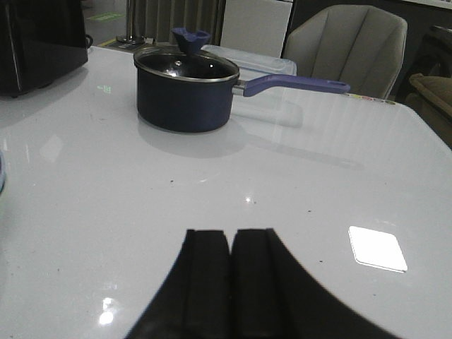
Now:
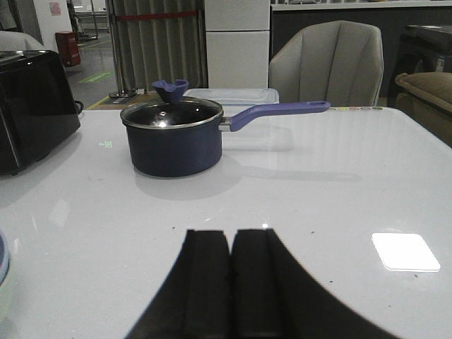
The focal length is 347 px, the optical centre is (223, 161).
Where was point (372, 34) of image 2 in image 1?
[398, 27]
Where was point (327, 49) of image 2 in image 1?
[350, 32]
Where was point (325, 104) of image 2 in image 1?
[345, 86]
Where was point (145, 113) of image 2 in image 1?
[159, 59]
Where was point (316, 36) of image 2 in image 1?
[342, 17]
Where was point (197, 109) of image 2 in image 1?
[213, 66]
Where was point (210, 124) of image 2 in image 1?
[224, 84]
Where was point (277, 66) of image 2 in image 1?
[295, 40]
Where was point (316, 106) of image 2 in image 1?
[336, 87]
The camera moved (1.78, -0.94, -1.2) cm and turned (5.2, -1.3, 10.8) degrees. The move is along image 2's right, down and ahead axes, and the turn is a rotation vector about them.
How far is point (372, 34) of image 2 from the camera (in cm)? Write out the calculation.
Match in image 1: (398, 27)
Lens distortion: small
Corrected for the turn = (398, 27) rotated by (-5.2, 1.3, -10.8) degrees = (377, 31)
Shift in x = 377 - 372 = 5 px, too small to triangulate
Estimated depth ~ 138.9 cm
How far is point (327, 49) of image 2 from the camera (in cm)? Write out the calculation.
Match in image 1: (350, 32)
Lens distortion: small
Corrected for the turn = (350, 32) rotated by (-5.2, 1.3, -10.8) degrees = (332, 44)
Shift in x = 332 - 327 = 5 px, too small to triangulate
Estimated depth ~ 155.4 cm
